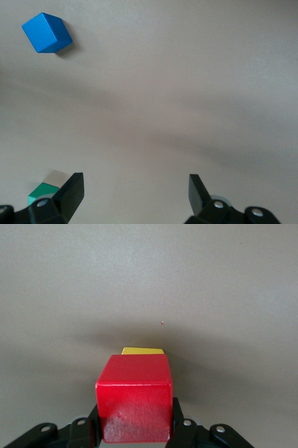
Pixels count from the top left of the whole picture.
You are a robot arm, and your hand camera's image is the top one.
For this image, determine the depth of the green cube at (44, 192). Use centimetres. 45.4
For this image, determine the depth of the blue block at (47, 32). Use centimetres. 30.7
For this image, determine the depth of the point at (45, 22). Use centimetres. 30.2
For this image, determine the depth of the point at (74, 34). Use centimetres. 35.1
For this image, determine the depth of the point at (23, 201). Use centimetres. 51.1
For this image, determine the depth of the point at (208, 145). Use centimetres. 39.2
